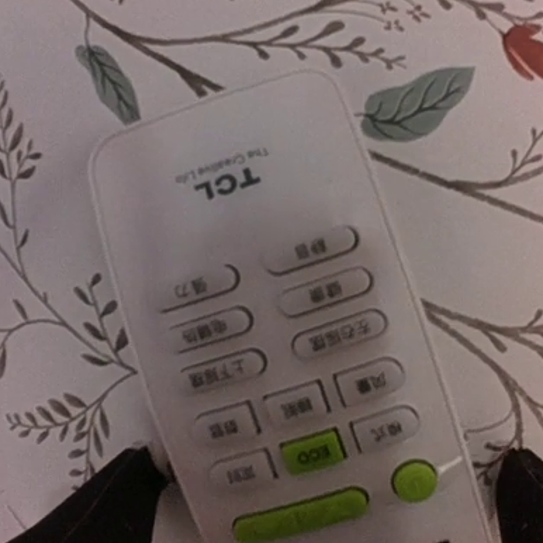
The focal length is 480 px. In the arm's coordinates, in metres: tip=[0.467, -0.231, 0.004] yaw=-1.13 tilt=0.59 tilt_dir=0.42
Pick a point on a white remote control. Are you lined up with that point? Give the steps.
White remote control: pixel (303, 410)
Going straight down, the gripper lands at: (326, 483)
Error right in the picture ≈ -0.004 m
Error up in the picture ≈ 0.019 m
Picture right, in the arm's axes = (cos(yaw), sin(yaw)) = (cos(-1.13), sin(-1.13)) = (0.427, -0.904)
Picture up, in the arm's axes = (-sin(yaw), cos(yaw)) = (0.904, 0.427)
Move = error right * picture right + error up * picture up = -0.004 * (0.427, -0.904) + 0.019 * (0.904, 0.427) = (0.015, 0.012) m
New position = tip + move = (0.467, -0.231) + (0.015, 0.012) = (0.482, -0.219) m
Distance to move = sqrt(0.015^2 + 0.012^2) = 0.019 m
Lined up (within 0.02 m)? 0.019 < 0.02, so yes
